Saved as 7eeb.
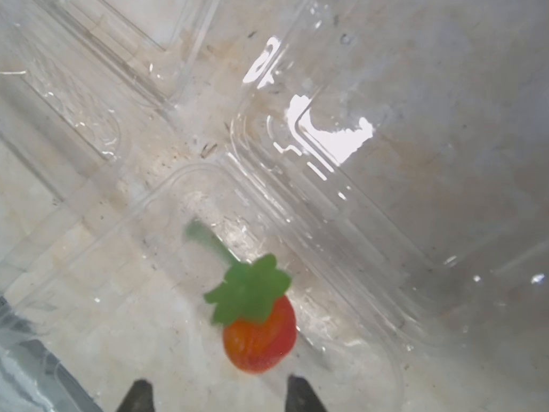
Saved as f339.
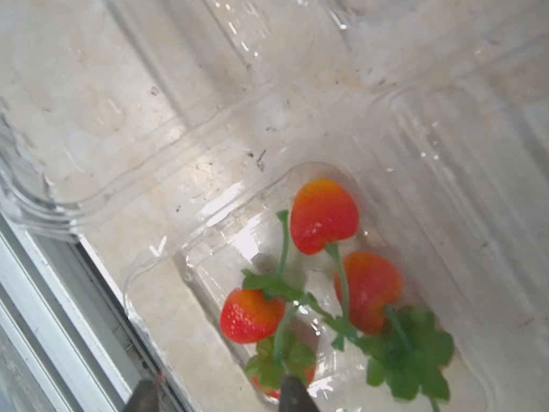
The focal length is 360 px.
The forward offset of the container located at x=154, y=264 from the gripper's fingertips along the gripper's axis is 7.0 cm.
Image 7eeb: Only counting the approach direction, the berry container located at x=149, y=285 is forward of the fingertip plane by 6.2 cm.
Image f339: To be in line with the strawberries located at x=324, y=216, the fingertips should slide 3.4 cm right.
